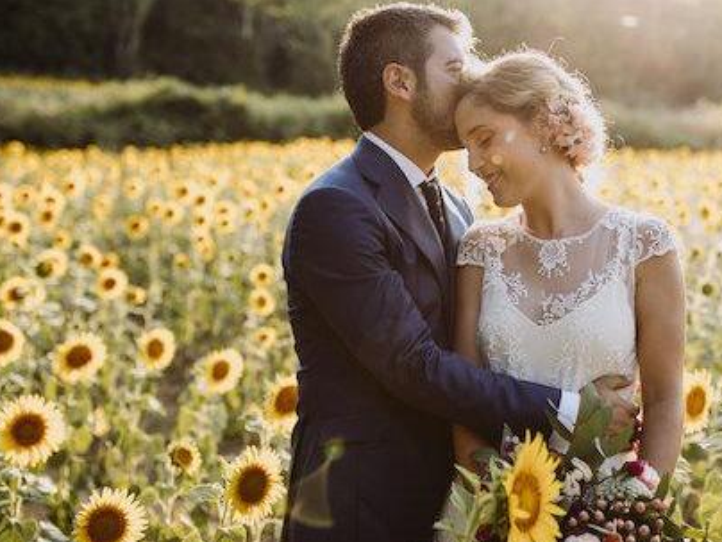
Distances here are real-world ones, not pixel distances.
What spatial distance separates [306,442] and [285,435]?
127 cm

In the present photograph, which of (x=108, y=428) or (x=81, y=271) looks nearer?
(x=108, y=428)

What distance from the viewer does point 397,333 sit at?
2107 millimetres

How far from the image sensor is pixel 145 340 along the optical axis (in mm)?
4151

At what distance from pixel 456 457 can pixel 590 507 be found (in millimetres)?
710

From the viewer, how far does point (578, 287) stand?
2.37m

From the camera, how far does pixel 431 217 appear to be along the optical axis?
2589 mm

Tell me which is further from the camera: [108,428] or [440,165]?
[440,165]

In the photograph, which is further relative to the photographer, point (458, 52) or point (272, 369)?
point (272, 369)

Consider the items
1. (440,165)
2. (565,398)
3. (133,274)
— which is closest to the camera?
(565,398)

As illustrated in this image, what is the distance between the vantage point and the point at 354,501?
2277mm

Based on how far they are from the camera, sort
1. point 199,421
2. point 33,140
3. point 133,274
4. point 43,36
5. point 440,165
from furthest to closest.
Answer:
point 43,36 > point 33,140 > point 440,165 > point 133,274 > point 199,421

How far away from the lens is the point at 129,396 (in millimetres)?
4395

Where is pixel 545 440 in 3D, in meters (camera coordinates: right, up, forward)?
(0.43, -0.40, 2.17)

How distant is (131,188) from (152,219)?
1.18 ft

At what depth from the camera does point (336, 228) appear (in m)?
2.21

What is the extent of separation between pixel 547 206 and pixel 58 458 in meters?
3.07

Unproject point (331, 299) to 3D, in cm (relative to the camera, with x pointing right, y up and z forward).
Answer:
(-7, -7, 219)

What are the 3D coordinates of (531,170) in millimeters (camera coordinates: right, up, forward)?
(442, 260, 2417)

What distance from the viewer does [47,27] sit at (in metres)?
39.0

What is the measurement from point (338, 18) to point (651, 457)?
121 ft

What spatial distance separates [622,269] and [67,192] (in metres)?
6.67

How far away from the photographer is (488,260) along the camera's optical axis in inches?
98.8
